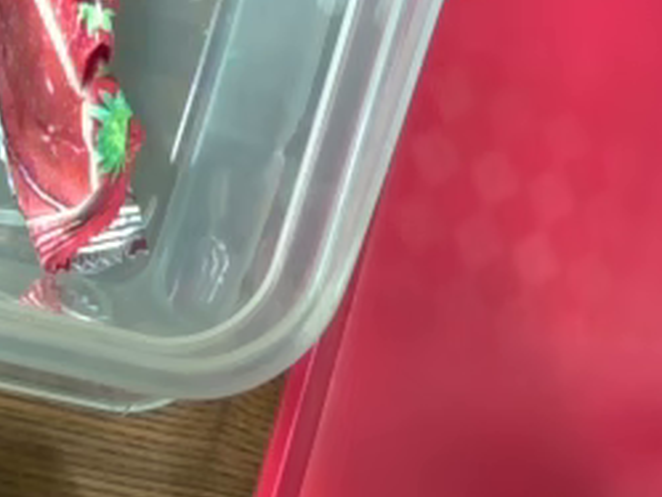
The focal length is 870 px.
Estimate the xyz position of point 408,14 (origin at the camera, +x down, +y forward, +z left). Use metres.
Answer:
(-0.029, 0.110, -0.009)

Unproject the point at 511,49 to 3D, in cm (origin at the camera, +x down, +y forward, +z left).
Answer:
(-5.2, 23.4, -4.7)

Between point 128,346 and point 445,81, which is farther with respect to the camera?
point 445,81

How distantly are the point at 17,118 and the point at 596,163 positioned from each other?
153 millimetres

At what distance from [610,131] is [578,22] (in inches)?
1.21

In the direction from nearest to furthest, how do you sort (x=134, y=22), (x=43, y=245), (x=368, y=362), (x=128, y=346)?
1. (x=128, y=346)
2. (x=43, y=245)
3. (x=134, y=22)
4. (x=368, y=362)

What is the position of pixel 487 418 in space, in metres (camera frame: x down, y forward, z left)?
(0.045, 0.227, -0.041)

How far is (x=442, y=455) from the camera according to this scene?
222 mm

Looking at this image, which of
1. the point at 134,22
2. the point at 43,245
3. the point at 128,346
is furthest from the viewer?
the point at 134,22

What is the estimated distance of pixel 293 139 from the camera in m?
0.208

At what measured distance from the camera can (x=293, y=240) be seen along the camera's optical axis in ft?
0.344

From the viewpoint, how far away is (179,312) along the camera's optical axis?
0.198 m

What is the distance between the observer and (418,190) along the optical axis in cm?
22.3

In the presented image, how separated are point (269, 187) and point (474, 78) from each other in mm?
64

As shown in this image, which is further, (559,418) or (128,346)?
(559,418)

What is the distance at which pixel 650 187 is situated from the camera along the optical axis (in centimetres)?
24.7

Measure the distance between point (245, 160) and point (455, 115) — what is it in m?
0.059

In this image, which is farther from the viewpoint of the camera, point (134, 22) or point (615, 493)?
point (615, 493)

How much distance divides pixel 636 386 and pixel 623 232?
1.69 inches

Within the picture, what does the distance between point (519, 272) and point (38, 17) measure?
5.30 inches

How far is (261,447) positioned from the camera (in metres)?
0.208

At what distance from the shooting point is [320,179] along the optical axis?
106 millimetres

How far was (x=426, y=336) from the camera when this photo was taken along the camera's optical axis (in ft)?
0.729
